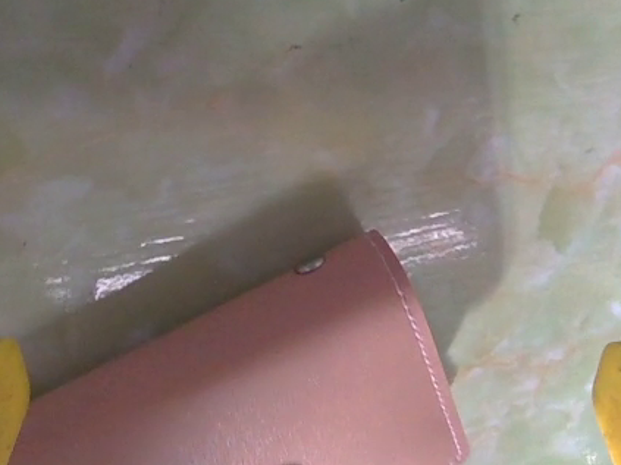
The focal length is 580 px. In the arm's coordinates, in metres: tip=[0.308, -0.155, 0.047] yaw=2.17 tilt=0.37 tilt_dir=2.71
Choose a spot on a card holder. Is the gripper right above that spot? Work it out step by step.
Card holder: at (259, 389)
Going straight down, the gripper lands at: (273, 267)
Offset right in the image: about -0.005 m
Offset up in the image: about -0.020 m
Image right, in the arm's axes = (cos(yaw), sin(yaw)) = (cos(2.17), sin(2.17)) = (-0.564, 0.826)
Image up, in the arm's axes = (-sin(yaw), cos(yaw)) = (-0.826, -0.564)
Move = offset right * image right + offset up * image up = -0.005 * (-0.564, 0.826) + (-0.020) * (-0.826, -0.564) = (0.019, 0.007) m
New position = tip + move = (0.308, -0.155) + (0.019, 0.007) = (0.327, -0.148) m
Distance to move = sqrt(0.019^2 + 0.007^2) = 0.02025 m
Lined up (within 0.02 m)? 0.02025 >= 0.02, so no
